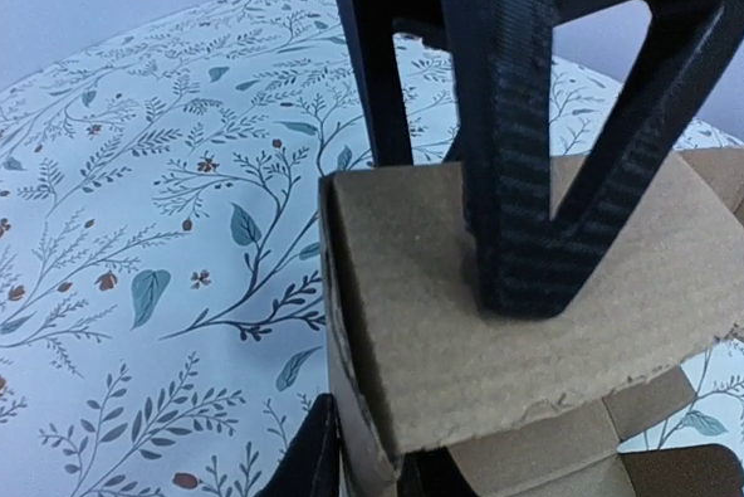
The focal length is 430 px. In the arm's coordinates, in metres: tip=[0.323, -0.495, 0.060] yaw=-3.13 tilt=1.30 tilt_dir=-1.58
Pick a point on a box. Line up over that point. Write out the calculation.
Box: at (530, 403)
Spot straight below the gripper: (368, 414)
Error right in the image ≈ 0.021 m
Error up in the image ≈ -0.015 m (measured parallel to the ground, though from here the point appears above the landing spot)
Image right, in the arm's axes = (cos(yaw), sin(yaw)) = (cos(-3.13), sin(-3.13)) = (-1.000, -0.012)
Image up, in the arm's axes = (-sin(yaw), cos(yaw)) = (0.012, -1.000)
Move = error right × image right + error up × image up = 0.021 × (-1.000, -0.012) + (-0.015) × (0.012, -1.000) = (-0.021, 0.015) m
New position = tip + move = (0.323, -0.495) + (-0.021, 0.015) = (0.302, -0.480) m
Distance to move = √((-0.021)² + 0.015²) = 0.026 m
Lined up already (within 0.02 m)? 0.026 ≥ 0.02, so no
